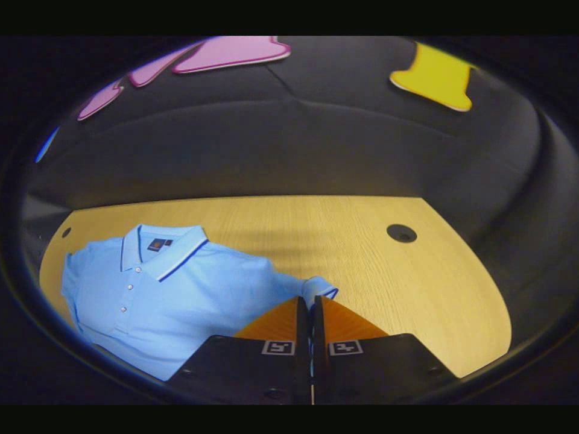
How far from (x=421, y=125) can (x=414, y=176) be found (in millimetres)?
156

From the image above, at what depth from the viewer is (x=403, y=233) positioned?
0.877 feet

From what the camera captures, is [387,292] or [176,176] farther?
[176,176]

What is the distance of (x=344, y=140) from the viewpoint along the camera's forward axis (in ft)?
0.90

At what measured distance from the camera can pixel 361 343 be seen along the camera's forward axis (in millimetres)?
57

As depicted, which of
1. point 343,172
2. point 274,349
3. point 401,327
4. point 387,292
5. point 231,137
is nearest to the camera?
point 274,349

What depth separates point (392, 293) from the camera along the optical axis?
18.0 centimetres

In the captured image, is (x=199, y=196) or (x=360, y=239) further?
(x=199, y=196)

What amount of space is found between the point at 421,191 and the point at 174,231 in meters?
0.55

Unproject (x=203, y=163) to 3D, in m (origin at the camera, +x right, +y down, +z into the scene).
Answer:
(-0.161, -0.116, 0.294)

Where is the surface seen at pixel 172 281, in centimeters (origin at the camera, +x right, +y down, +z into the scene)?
(-15.6, 8.9, 18.2)

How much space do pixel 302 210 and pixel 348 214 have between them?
81 millimetres

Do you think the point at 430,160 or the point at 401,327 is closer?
the point at 401,327

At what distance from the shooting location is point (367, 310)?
166 millimetres

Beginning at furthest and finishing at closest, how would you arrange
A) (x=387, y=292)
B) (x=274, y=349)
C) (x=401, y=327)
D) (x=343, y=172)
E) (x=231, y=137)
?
(x=343, y=172) → (x=231, y=137) → (x=387, y=292) → (x=401, y=327) → (x=274, y=349)

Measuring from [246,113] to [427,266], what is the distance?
1.238ft

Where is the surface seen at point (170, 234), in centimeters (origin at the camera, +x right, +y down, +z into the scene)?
(-20.8, 2.9, 26.3)

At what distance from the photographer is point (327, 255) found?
0.780 feet

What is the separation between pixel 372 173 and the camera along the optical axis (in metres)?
0.34

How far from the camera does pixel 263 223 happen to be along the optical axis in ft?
0.97

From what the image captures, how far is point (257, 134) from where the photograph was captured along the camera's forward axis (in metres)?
0.26

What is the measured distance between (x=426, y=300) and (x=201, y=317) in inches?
10.90

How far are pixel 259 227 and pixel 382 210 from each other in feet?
0.76
